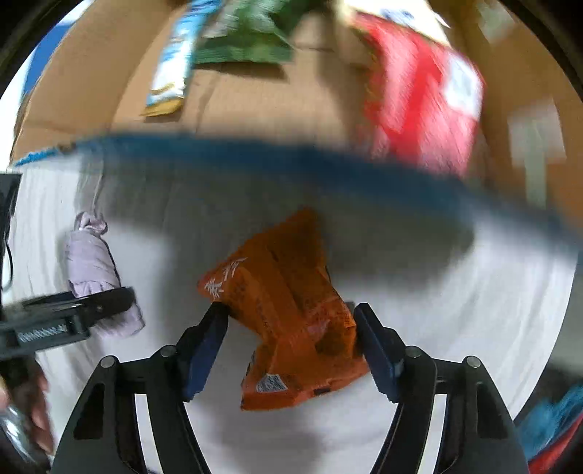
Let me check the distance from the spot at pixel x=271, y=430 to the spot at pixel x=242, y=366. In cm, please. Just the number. 6.8
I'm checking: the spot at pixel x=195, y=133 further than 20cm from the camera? no
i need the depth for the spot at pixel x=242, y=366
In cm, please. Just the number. 13.5
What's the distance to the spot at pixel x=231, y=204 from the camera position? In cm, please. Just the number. 13.2
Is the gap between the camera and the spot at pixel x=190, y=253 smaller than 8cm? no
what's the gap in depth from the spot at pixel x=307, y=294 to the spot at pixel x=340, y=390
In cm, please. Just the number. 2.8
